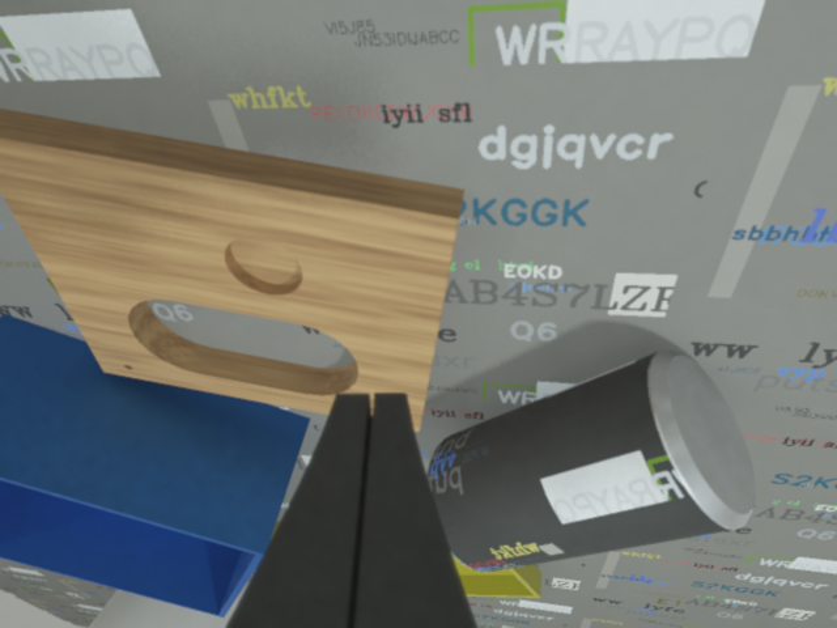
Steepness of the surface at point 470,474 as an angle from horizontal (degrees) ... 75
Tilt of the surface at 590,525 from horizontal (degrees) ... 20
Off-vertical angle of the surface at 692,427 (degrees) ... 0
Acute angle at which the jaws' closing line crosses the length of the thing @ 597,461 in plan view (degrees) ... 48
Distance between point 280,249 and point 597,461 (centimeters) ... 13.5
